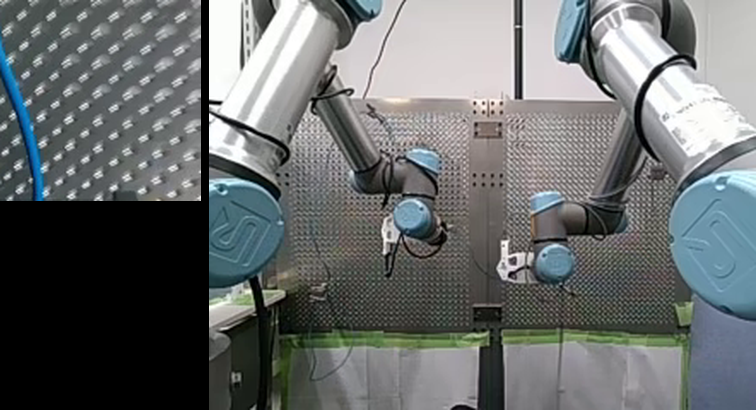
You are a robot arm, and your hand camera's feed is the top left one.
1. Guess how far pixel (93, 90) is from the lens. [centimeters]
Around 35.1 cm.
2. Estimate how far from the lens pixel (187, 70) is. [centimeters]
Around 33.6 cm.
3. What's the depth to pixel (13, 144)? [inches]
Around 14.8 in.
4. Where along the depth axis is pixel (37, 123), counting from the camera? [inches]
Around 14.4 in.
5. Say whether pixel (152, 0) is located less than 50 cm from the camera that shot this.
Yes.
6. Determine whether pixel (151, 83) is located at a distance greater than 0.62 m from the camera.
No.
